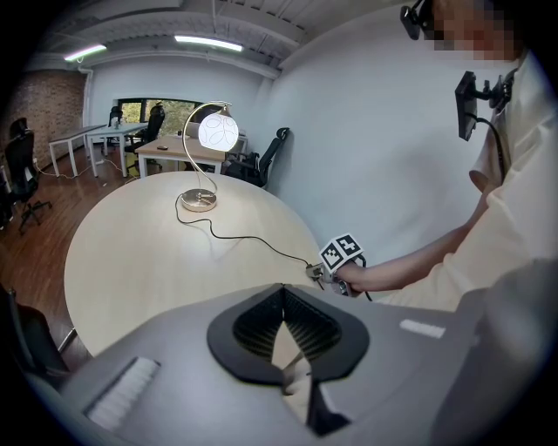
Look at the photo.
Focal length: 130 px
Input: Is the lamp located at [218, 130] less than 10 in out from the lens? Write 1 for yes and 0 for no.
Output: 0
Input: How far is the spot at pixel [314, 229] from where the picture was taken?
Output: 1069 mm.
